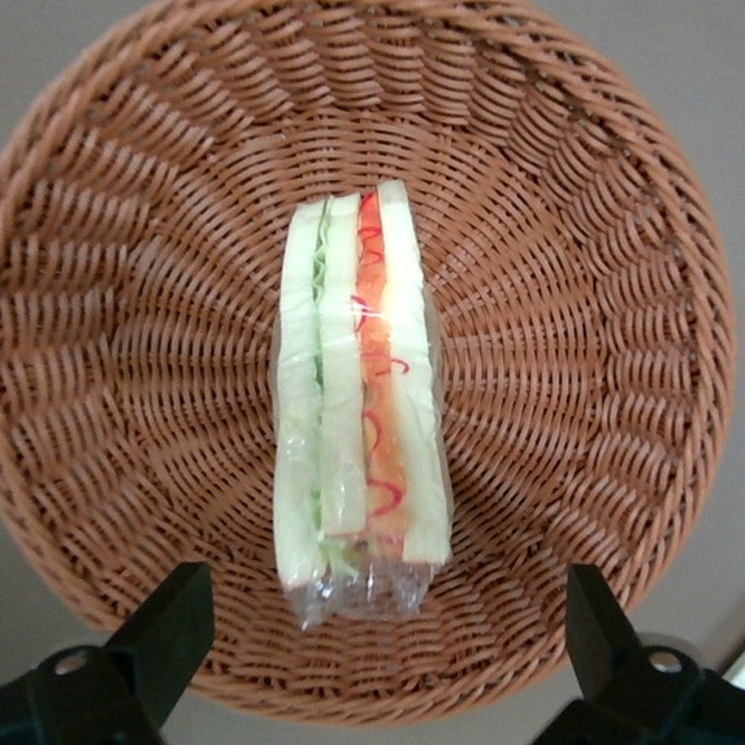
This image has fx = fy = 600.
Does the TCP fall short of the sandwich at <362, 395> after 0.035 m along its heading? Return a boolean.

False

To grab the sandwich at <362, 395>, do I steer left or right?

Left

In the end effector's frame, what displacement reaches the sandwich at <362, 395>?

Left: 0.010 m, then up: 0.045 m, then forward: 0.022 m

